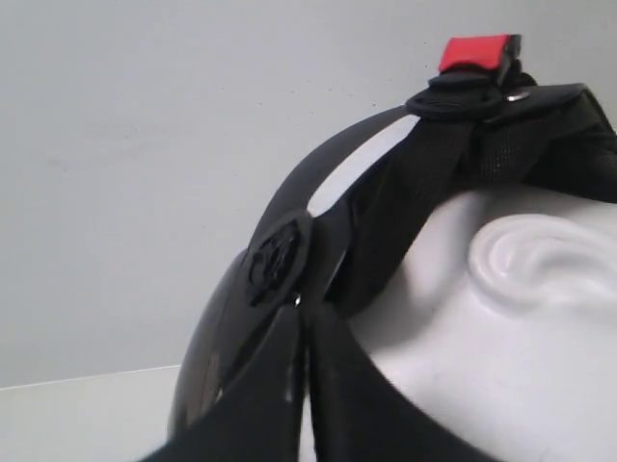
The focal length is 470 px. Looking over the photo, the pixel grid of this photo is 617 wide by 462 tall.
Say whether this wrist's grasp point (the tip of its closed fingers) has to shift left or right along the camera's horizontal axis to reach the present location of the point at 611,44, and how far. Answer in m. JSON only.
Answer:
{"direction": "right", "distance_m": 0.351}

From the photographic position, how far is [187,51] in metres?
0.564

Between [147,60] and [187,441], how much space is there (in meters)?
0.576

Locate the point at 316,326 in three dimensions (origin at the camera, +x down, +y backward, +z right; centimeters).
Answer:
(2.5, -10.2, 0.2)

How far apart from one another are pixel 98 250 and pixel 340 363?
2.410 ft

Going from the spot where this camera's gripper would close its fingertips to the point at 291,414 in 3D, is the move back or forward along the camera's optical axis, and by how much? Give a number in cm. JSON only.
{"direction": "back", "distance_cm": 4.9}

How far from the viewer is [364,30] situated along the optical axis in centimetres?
54.7

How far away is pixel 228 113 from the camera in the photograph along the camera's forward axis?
1.989 feet

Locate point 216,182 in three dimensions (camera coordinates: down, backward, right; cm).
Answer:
(-4.1, -66.6, -12.7)

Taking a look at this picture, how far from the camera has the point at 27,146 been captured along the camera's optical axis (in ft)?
2.105

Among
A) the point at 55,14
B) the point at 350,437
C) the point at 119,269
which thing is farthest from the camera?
the point at 119,269

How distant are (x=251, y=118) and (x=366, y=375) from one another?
1.816 feet

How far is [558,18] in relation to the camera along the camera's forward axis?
1.765ft

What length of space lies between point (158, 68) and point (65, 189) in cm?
23.8

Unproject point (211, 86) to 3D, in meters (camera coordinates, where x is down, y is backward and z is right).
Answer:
(-0.155, -0.587, -0.117)

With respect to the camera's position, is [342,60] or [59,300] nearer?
[342,60]

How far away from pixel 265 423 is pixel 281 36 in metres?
0.538

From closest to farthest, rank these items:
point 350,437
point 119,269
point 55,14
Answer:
point 350,437 < point 55,14 < point 119,269

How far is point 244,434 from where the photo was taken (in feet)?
0.214

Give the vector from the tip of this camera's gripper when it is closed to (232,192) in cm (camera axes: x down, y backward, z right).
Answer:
(-5.9, -55.5, -10.5)

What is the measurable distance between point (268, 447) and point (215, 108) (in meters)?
0.576

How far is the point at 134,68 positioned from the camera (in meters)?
0.577

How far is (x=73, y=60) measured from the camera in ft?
1.879

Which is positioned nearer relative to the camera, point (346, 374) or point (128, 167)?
point (346, 374)

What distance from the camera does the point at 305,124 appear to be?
0.613 m

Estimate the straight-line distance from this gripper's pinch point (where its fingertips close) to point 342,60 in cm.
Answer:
49.6
